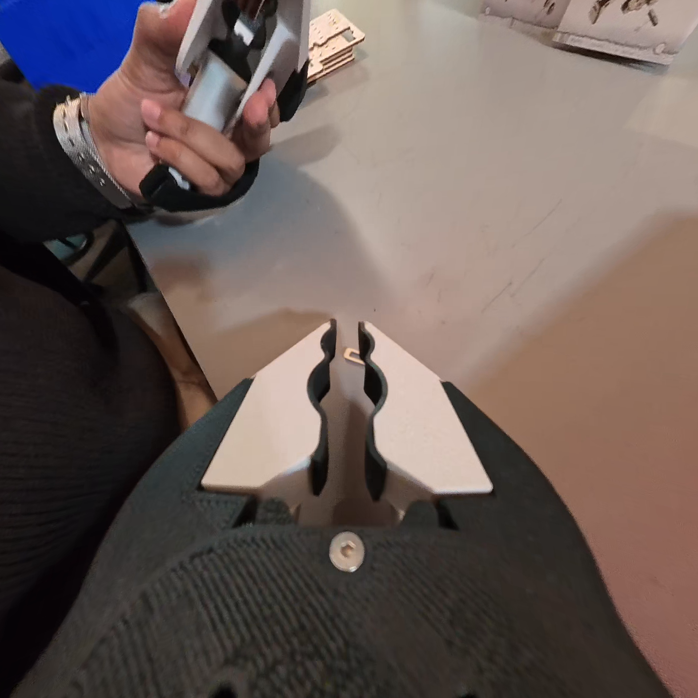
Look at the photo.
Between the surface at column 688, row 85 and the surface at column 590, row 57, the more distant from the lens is the surface at column 590, row 57.
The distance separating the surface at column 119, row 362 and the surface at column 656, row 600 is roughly 34.7 centimeters.
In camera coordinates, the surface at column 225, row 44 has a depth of 18.4 centimeters.
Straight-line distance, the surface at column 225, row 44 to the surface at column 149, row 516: 26.0 centimeters.
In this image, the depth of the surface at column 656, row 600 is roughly 11.1 centimeters.
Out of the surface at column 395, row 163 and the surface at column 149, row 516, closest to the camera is the surface at column 149, row 516.
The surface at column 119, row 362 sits 24.4 centimeters from the camera.
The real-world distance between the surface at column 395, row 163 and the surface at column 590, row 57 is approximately 17.6 centimeters.
